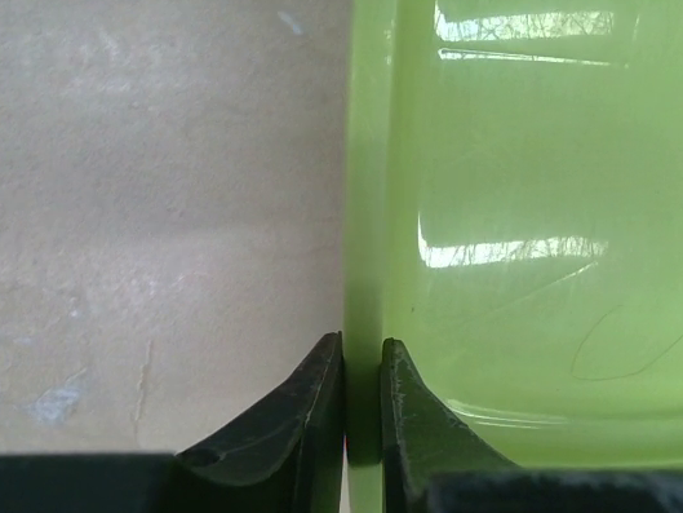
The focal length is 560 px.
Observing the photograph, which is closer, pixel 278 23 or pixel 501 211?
pixel 278 23

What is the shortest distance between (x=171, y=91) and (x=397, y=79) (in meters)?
0.070

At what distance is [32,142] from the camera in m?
0.178

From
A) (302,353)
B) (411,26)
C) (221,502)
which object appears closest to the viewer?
(221,502)

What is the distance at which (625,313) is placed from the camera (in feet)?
0.697

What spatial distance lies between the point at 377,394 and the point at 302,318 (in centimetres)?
11.1

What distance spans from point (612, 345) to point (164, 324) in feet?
0.571

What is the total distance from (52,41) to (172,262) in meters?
0.075

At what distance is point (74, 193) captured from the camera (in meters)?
0.185

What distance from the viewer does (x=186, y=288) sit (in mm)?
201

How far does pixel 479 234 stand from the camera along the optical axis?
196 mm

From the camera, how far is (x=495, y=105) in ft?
0.587

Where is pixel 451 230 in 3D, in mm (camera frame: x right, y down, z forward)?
(39, -9, 195)

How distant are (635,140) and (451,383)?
113mm

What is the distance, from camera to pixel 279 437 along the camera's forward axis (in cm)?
8.2

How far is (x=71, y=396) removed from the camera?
0.705 ft

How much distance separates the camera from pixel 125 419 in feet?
0.725

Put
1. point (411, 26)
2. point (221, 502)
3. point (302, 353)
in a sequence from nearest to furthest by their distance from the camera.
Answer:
point (221, 502)
point (411, 26)
point (302, 353)

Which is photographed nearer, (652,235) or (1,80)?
(1,80)

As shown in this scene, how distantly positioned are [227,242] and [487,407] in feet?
0.399

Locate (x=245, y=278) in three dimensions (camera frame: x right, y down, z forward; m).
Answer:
(-0.033, 0.008, 0.200)

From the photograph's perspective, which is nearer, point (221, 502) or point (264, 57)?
point (221, 502)

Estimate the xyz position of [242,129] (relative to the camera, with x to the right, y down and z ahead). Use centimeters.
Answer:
(-3.1, -4.0, 18.0)
